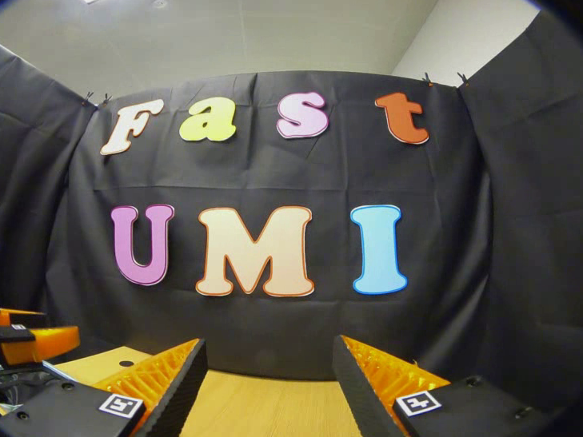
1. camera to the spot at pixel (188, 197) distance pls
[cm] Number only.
84.1
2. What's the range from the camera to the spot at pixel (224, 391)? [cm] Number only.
58.8
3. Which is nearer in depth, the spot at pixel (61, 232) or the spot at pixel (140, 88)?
spot at pixel (61, 232)
